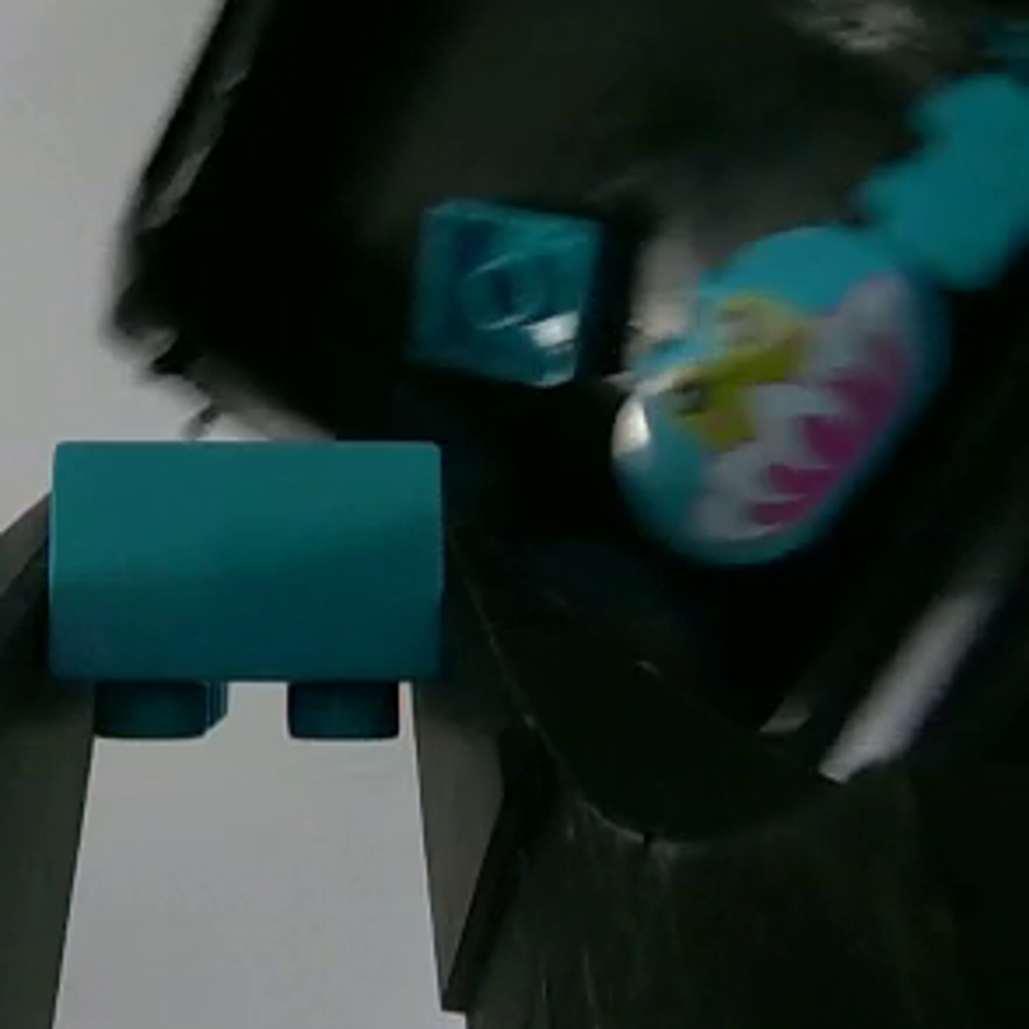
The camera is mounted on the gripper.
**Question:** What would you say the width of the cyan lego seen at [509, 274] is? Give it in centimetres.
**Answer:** Close to 3.4 centimeters.

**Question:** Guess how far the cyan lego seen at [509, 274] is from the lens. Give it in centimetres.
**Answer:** It's 26.9 centimeters away.

